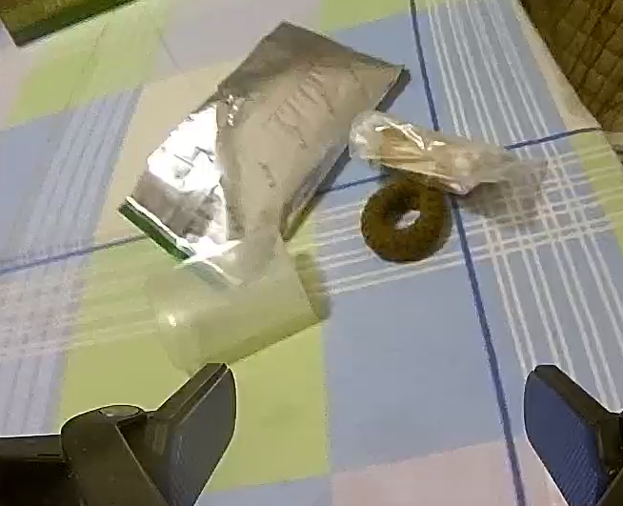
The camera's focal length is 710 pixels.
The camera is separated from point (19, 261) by 45 cm.
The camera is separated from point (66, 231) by 46 cm.
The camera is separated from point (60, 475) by 9 cm.
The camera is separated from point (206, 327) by 35 cm.
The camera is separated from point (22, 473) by 9 cm.
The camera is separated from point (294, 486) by 29 cm.
